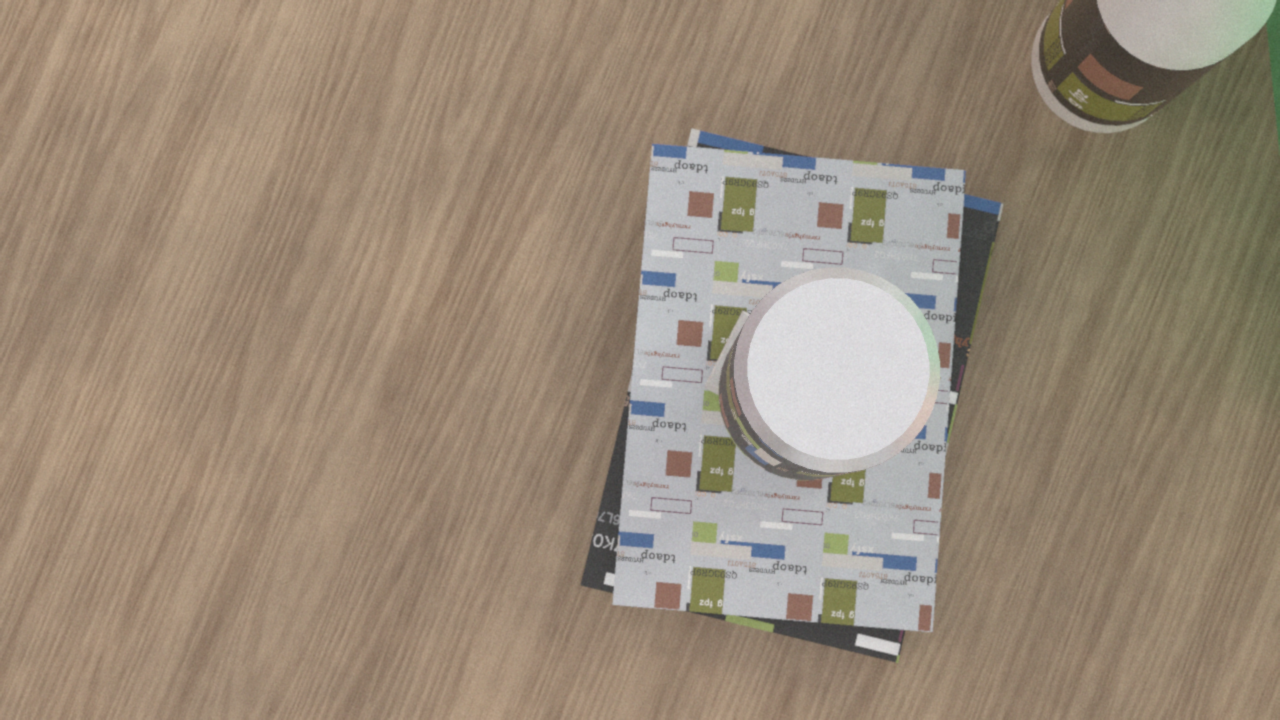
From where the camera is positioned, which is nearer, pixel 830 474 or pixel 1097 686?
pixel 830 474

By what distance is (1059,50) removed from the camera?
2.507 ft

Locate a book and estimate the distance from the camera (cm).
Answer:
[677, 435], 76.7 cm

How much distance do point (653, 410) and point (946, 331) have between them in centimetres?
12.1

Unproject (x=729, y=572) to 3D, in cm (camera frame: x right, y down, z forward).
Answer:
(3.5, 8.4, 76.3)

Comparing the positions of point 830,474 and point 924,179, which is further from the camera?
point 924,179

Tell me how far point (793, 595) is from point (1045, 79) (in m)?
0.236

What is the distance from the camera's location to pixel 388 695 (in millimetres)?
791

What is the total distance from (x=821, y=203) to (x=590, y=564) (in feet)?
0.561

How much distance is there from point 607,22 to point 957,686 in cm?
31.1

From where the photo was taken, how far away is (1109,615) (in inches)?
31.31

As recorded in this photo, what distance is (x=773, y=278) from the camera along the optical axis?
77.3 centimetres

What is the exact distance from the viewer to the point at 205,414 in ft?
2.627

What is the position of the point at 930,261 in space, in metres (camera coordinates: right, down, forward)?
(0.116, -0.039, 0.773)

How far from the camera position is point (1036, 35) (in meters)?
0.814

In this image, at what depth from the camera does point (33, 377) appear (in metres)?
0.802

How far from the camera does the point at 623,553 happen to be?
76.3 centimetres
